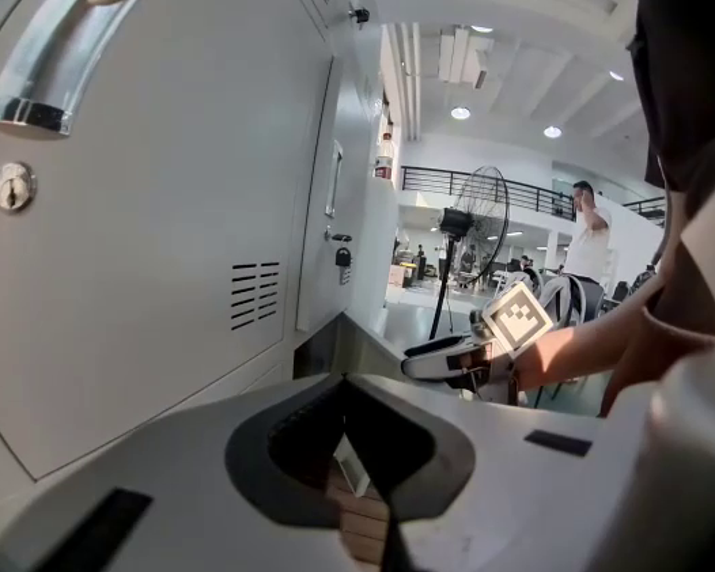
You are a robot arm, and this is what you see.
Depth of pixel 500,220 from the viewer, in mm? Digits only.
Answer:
923
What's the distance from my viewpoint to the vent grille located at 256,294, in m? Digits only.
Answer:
0.18
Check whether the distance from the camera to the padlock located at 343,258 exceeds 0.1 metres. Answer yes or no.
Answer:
Yes.
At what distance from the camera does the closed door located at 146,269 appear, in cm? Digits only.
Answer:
8
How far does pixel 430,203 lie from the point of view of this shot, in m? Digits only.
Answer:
5.57
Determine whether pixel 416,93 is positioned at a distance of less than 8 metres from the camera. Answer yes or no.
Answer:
Yes.
